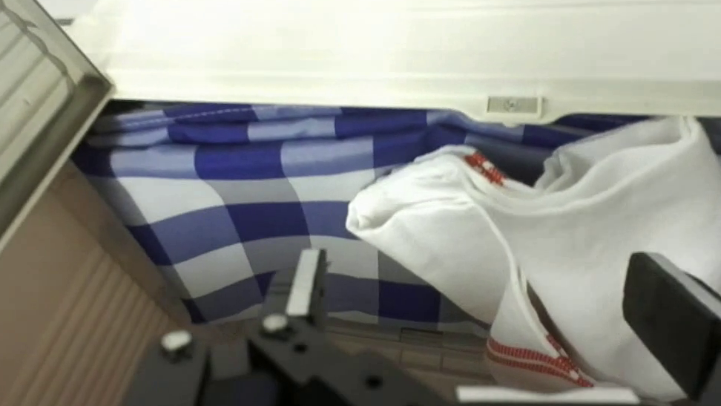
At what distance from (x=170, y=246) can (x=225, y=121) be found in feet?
0.34

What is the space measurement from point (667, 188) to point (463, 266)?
0.09 meters

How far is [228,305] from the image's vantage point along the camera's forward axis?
0.40 m

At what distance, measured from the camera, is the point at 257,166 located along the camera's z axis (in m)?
0.27

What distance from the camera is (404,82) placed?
223 mm

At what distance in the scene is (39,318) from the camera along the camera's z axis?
300mm

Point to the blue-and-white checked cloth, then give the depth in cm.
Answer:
(330,185), 28.7 cm

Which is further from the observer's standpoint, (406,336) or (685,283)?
(406,336)

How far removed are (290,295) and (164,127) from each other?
0.17 m

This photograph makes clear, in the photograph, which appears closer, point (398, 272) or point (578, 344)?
point (578, 344)

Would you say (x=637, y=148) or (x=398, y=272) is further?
(x=398, y=272)

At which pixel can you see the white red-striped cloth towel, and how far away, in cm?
[608,237], 21.6 cm

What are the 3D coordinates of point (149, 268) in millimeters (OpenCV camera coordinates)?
(-138, 43, 359)

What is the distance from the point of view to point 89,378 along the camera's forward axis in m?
0.34

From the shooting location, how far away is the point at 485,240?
23.6cm

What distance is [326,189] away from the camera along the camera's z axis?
29.1cm

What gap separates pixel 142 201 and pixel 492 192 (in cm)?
18.8

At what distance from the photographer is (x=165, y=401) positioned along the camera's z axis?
9.3cm

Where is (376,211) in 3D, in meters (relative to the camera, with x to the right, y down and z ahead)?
(0.008, 0.004, 0.262)
